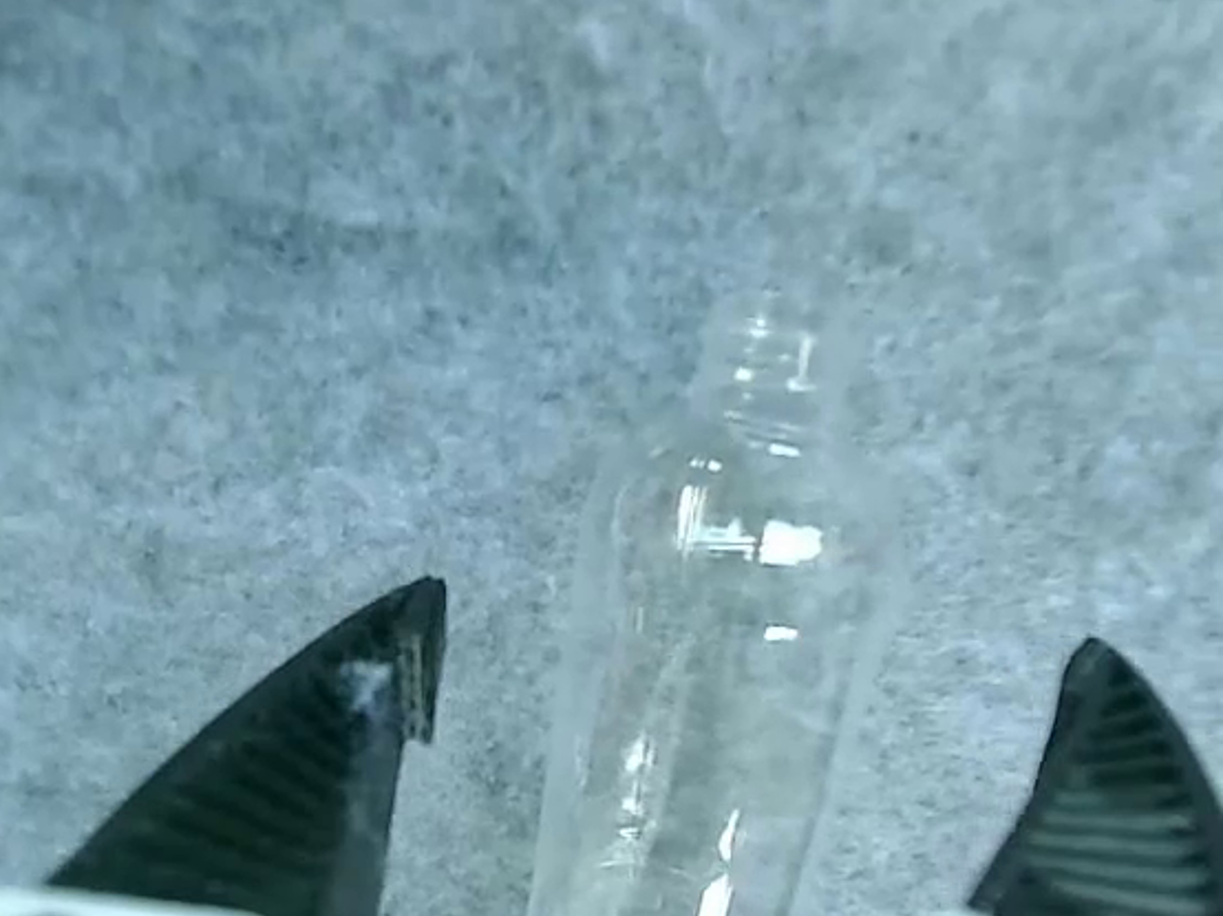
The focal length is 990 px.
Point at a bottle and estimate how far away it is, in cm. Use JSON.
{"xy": [729, 614], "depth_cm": 15.9}
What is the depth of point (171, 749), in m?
0.171
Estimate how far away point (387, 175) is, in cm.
13.2
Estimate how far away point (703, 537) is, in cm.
15.3
